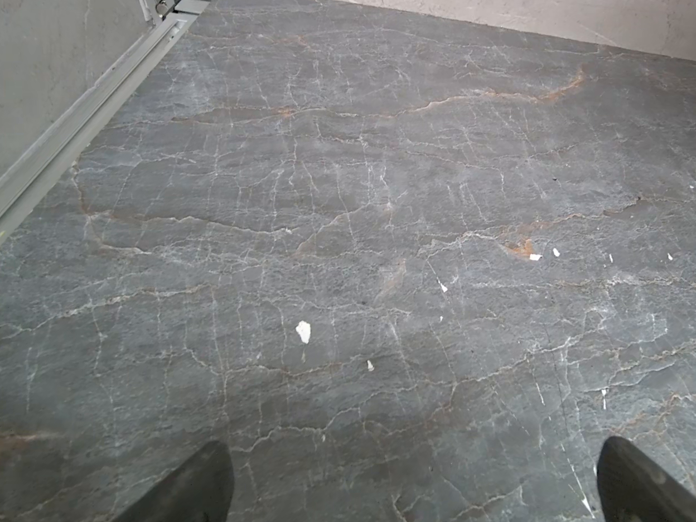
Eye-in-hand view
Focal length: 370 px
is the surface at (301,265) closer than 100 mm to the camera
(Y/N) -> N.
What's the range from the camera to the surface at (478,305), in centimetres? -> 18.0 cm.
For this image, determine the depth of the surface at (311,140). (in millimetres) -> 250 mm.
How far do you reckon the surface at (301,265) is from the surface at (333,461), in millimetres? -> 87 mm.
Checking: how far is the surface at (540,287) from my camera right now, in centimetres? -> 18.4 cm.
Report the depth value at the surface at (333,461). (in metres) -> 0.147 m.
